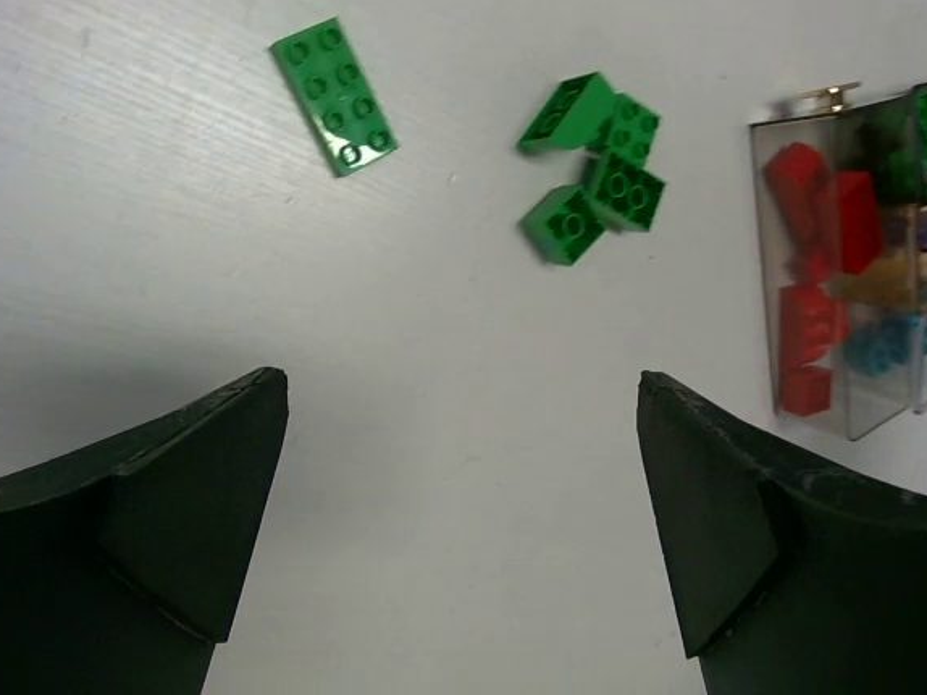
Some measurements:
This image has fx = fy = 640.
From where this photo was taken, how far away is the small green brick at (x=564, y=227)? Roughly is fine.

Roughly 34 centimetres.

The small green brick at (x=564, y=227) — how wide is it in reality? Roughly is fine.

Somewhere near 4 centimetres.

